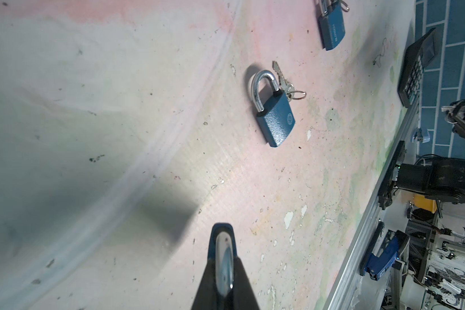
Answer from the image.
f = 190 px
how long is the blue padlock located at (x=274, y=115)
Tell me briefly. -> Estimated 64 mm.
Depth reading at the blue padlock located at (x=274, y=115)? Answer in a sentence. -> It's about 170 mm away.
